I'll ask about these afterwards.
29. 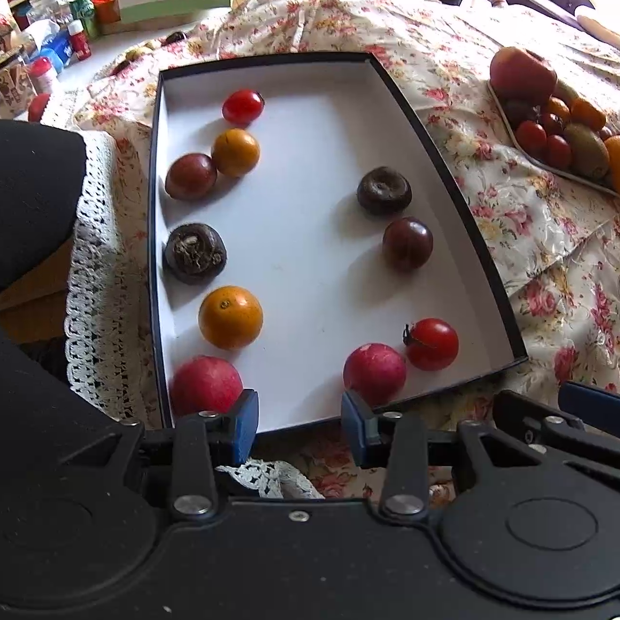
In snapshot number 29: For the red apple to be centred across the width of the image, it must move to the left.
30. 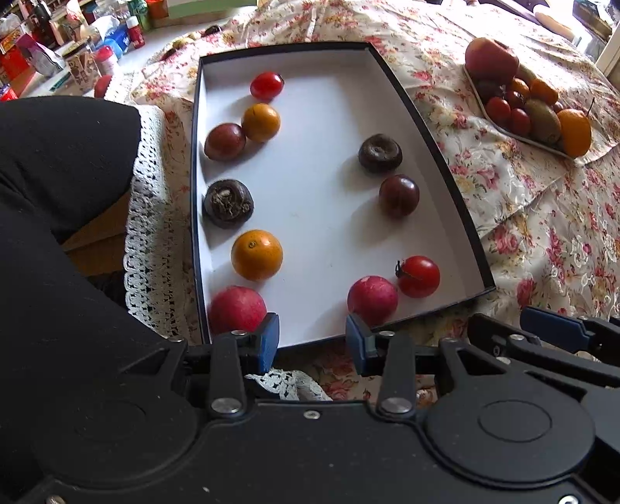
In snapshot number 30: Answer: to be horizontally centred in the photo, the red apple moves left.
